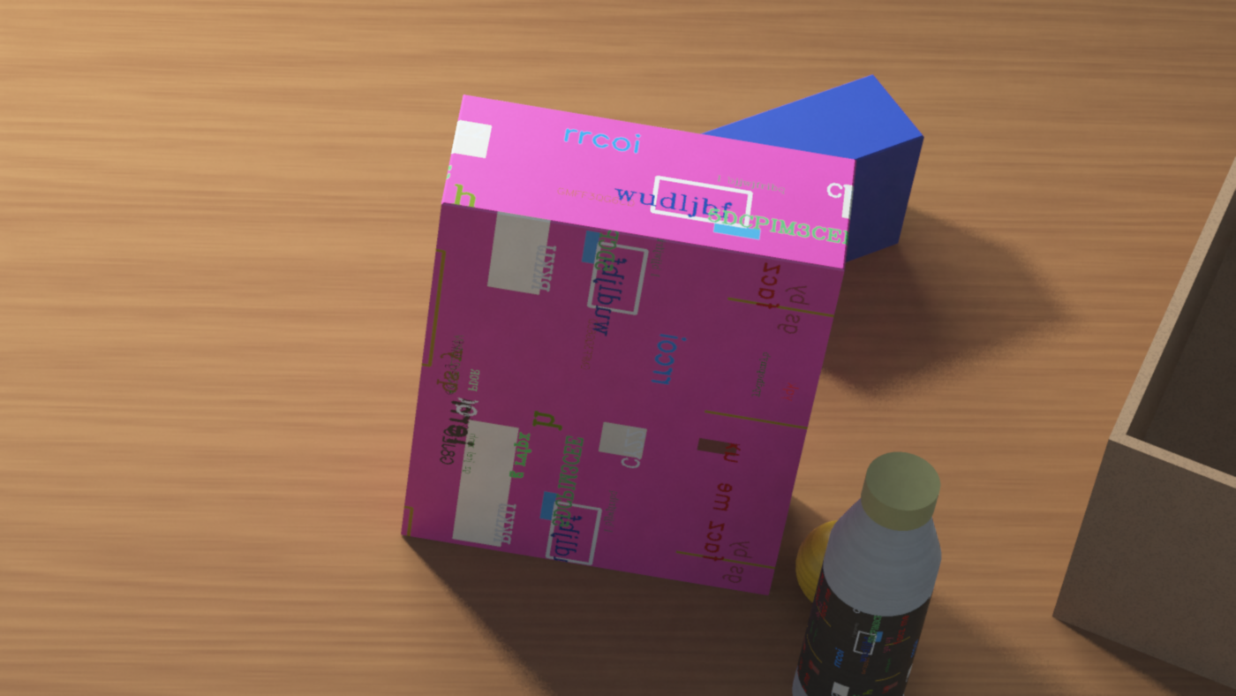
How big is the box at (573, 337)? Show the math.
True span: about 15.9 cm
Opposite edges: (428, 314), (818, 378)
Span in the image = sqrt((818 - 428)^2 + (378 - 314)^2) = 395 px
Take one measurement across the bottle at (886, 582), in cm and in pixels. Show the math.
True span: about 4.5 cm
Opposite edges: (822, 567), (932, 594)
Span in the image = sqrt((932 - 822)^2 + (594 - 567)^2) = 113 px
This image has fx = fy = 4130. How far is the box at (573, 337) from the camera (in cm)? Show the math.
Depth = focal length * true span / span in the image = 4130 * 15.9 / 395 = 166.2 cm
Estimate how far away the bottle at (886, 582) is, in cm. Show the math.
Depth = focal length * true span / span in the image = 4130 * 4.5 / 113 = 164.5 cm
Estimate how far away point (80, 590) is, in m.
1.73
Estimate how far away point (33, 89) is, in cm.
192.2
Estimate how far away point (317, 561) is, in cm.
175.9
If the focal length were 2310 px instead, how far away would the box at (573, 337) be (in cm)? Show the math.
Depth = focal length * true span / span in the image = 2310 * 15.9 / 395 = 93.0 cm
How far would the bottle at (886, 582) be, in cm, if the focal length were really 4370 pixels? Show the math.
Depth = focal length * true span / span in the image = 4370 * 4.5 / 113 = 174.0 cm
